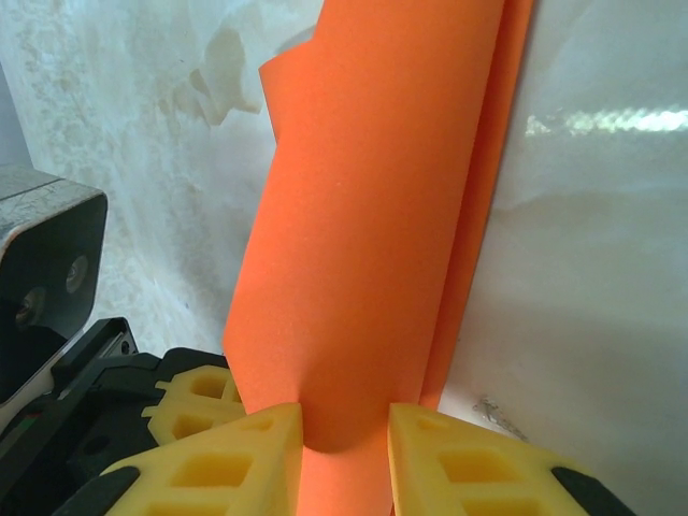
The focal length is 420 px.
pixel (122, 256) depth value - 297 mm.
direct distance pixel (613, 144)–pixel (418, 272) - 38 mm.
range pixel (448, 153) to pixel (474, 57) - 16 mm.
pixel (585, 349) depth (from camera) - 73 mm.
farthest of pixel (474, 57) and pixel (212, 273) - Pixel (212, 273).
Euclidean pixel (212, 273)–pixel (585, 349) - 151 mm.
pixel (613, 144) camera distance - 62 mm.
